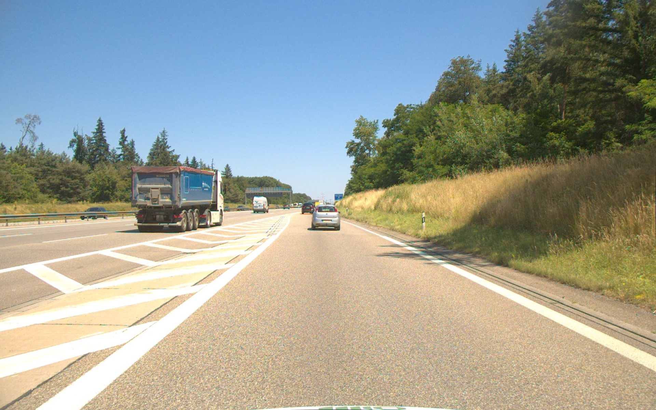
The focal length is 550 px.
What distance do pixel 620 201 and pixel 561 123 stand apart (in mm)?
37118

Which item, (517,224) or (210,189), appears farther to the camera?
(210,189)

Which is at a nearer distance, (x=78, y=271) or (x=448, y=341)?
(x=448, y=341)

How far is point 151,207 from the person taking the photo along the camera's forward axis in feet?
89.7

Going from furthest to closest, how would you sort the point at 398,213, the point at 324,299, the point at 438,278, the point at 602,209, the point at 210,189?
the point at 398,213
the point at 210,189
the point at 602,209
the point at 438,278
the point at 324,299

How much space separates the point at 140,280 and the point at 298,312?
4633 millimetres

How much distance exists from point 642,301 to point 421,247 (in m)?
11.8

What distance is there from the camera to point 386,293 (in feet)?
31.4

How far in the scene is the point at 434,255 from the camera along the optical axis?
1683cm

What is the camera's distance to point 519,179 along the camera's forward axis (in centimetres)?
2228

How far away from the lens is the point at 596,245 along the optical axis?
12388 millimetres

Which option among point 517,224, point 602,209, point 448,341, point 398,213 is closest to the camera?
point 448,341

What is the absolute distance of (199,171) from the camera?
32352mm

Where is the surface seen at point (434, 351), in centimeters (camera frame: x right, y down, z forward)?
(109, 154, 595)

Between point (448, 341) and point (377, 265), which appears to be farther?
point (377, 265)

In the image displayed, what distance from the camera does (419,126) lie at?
244 feet

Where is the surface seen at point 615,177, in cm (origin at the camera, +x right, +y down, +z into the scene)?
(783, -63, 1534)

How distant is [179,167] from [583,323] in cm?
2401

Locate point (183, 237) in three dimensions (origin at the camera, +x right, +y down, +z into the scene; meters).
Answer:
(-6.88, 1.56, 25.41)

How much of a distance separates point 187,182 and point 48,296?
20.9 m

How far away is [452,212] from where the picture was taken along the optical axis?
89.7 ft

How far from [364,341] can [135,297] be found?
15.4 ft

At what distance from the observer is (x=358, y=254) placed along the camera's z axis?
17306 mm
